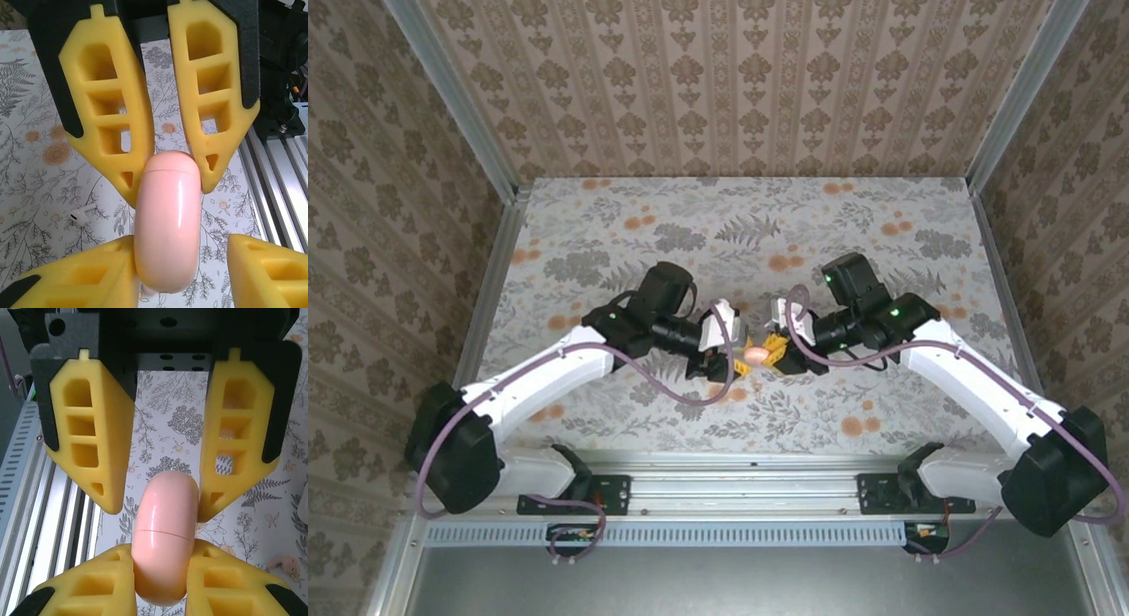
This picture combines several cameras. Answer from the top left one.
(1) Pick the nearer of the pink earbud case @ (167,225) and the aluminium rail @ (294,192). Reply in plain English.
Solution: Of the pink earbud case @ (167,225) and the aluminium rail @ (294,192), the lower depth value goes to the pink earbud case.
(2) how big is the pink earbud case @ (167,225) lengthwise
Reply in plain English.
Solution: Measured along its longest side, the pink earbud case @ (167,225) is about 4.3 cm.
(3) How wide does the pink earbud case @ (167,225) measure? Reply in plain English.
Solution: The span of the pink earbud case @ (167,225) from edge to edge is 2.0 cm.
(4) How far apart are the pink earbud case @ (167,225) and the aluminium rail @ (294,192) in real space, point to point? Reply in plain English.
Solution: distance from the pink earbud case @ (167,225) to the aluminium rail @ (294,192) is roughly 29.2 cm
